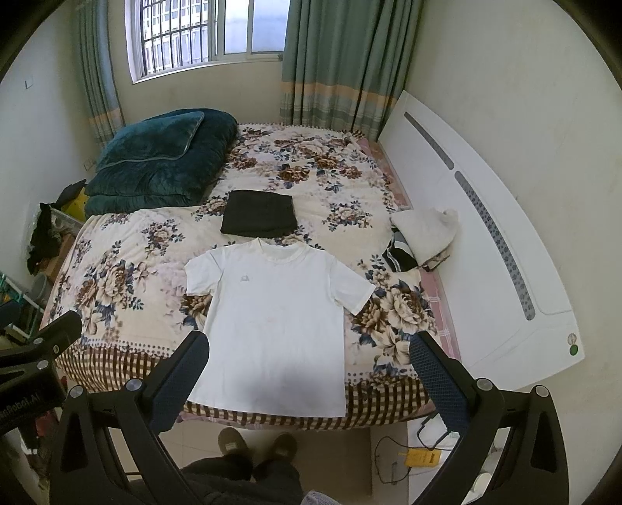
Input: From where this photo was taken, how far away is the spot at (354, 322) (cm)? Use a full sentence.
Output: The spot at (354, 322) is at a depth of 95 cm.
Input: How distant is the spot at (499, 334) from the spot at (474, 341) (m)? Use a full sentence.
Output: The distance separating the spot at (474, 341) and the spot at (499, 334) is roughly 0.15 m.
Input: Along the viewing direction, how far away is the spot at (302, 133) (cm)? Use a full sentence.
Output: In camera coordinates, the spot at (302, 133) has a depth of 175 cm.
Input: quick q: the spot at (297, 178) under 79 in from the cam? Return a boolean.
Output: true
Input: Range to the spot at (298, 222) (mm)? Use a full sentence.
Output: The spot at (298, 222) sits 1211 mm from the camera.
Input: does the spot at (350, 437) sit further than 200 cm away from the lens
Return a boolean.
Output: false
